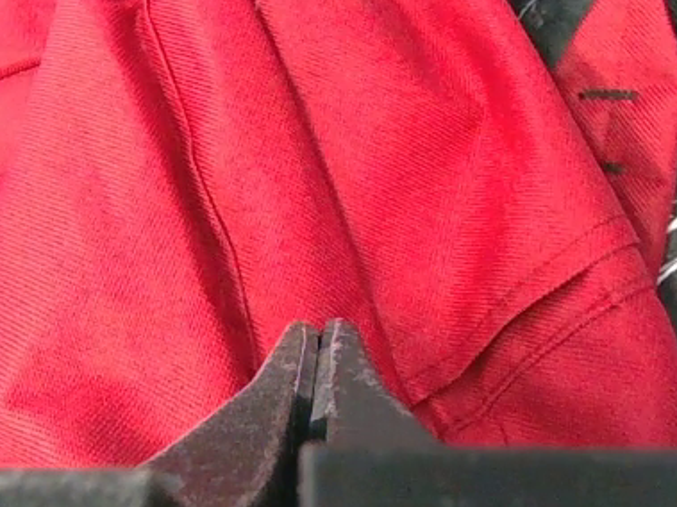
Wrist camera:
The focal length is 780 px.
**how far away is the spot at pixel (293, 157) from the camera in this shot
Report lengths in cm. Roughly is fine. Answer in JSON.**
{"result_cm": 20}

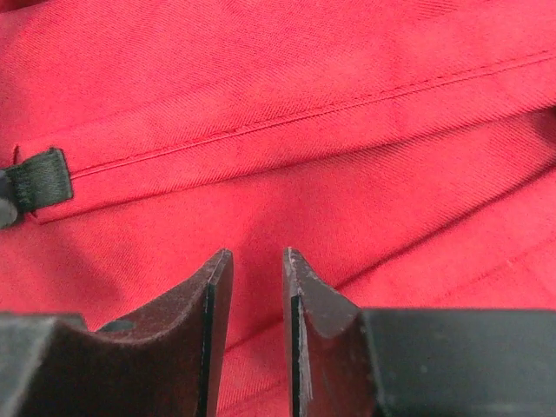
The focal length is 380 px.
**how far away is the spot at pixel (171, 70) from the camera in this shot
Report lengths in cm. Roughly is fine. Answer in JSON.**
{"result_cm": 18}

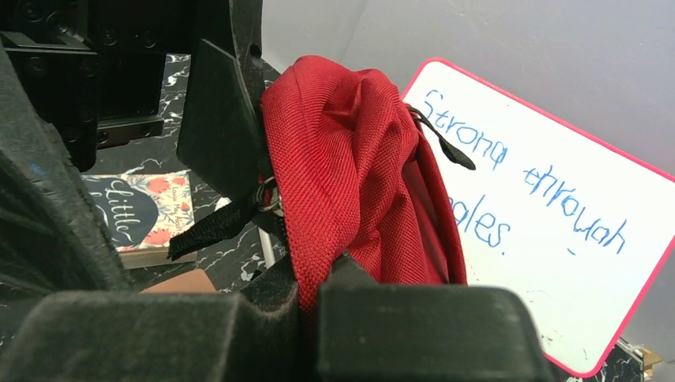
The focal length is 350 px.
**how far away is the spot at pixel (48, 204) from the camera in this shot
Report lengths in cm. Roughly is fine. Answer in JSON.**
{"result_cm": 8}

